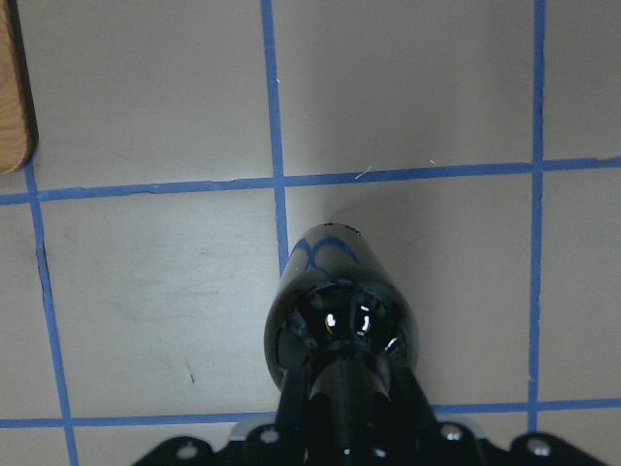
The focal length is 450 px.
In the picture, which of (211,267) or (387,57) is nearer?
(387,57)

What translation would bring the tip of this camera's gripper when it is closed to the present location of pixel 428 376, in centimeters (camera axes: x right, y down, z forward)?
(10.2, 8.6, 28.9)

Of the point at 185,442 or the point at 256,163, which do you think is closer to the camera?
the point at 185,442

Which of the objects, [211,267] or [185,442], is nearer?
[185,442]

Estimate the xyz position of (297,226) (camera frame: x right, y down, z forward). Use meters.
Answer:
(-0.017, -0.005, 0.432)

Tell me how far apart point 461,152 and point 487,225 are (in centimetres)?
7.3

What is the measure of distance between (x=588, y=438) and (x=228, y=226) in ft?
1.384

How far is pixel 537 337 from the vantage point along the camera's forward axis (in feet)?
1.444

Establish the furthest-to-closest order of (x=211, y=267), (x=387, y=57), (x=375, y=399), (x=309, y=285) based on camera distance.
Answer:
1. (x=211, y=267)
2. (x=387, y=57)
3. (x=309, y=285)
4. (x=375, y=399)

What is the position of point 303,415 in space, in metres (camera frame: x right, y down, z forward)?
(-0.003, 0.053, 0.130)

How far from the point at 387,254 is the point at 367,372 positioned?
28.2 cm

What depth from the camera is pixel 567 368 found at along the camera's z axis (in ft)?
1.456

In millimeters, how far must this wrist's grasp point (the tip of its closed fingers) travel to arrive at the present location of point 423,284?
291

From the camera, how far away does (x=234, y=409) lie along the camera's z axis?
18.21 inches

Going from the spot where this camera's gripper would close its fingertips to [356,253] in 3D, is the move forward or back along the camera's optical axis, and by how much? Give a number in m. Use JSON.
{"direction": "forward", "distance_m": 0.098}

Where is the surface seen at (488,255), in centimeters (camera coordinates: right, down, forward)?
(16.6, 2.3, 43.0)

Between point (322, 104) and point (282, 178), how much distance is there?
0.077m

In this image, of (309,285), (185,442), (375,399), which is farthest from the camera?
(309,285)

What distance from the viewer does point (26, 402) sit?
0.470 metres

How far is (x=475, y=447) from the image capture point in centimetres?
10.8

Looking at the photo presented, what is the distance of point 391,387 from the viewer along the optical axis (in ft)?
0.502

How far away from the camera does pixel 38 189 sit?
0.435m

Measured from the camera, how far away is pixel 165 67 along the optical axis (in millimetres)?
414

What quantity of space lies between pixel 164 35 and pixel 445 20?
25.4cm

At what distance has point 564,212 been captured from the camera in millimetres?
421

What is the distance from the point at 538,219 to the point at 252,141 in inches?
10.97

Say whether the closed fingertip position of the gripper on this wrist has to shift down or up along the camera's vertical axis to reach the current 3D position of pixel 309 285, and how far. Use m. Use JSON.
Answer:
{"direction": "up", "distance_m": 0.034}
